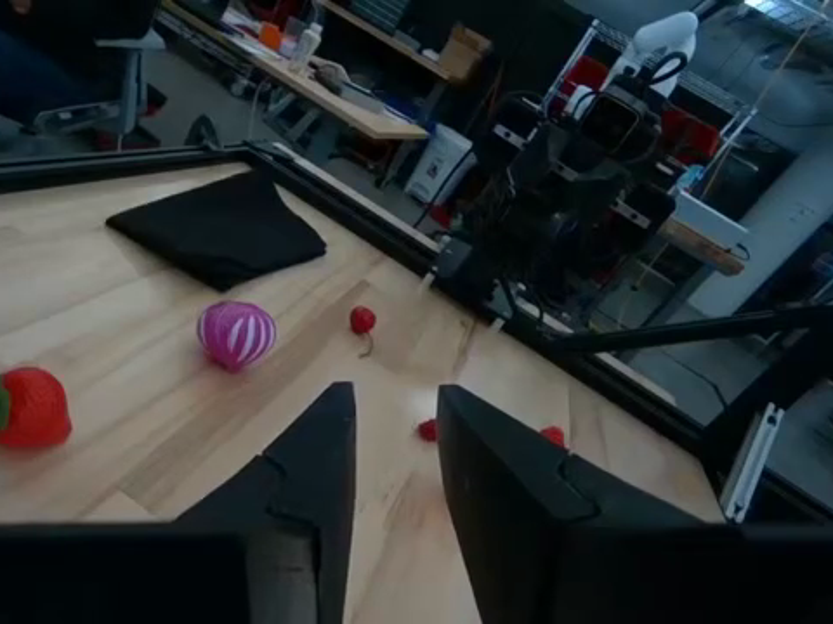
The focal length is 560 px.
How wide do my fingers need to spread to hold the purple striped ball in metres? A rough figure will do. Answer in JSON.
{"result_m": 0.05}
